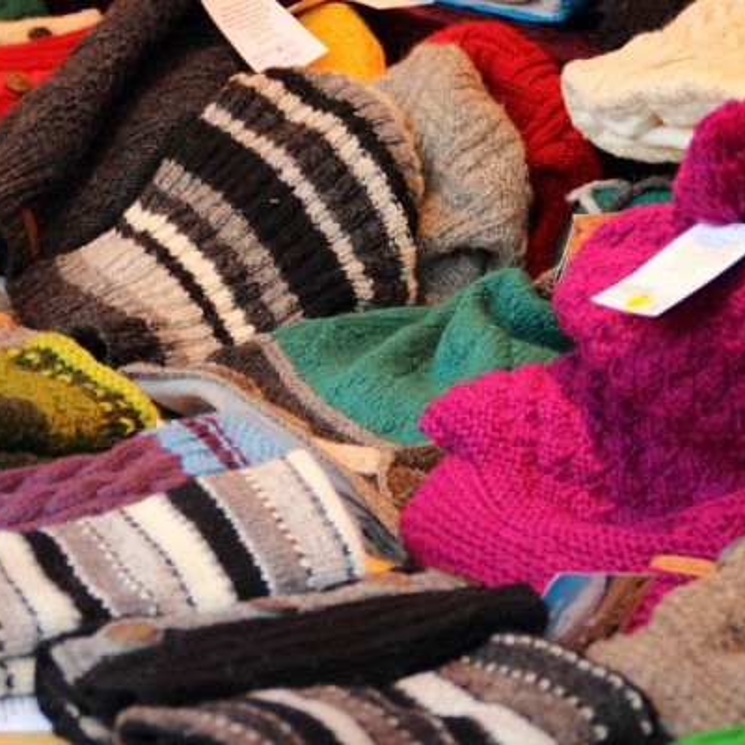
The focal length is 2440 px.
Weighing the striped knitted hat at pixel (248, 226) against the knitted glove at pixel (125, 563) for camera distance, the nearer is the knitted glove.
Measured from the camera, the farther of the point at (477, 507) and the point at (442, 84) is the point at (442, 84).
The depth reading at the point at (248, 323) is 1283 millimeters.
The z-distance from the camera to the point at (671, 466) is 995 millimeters.
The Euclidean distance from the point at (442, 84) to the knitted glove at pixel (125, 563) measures 459 millimeters.
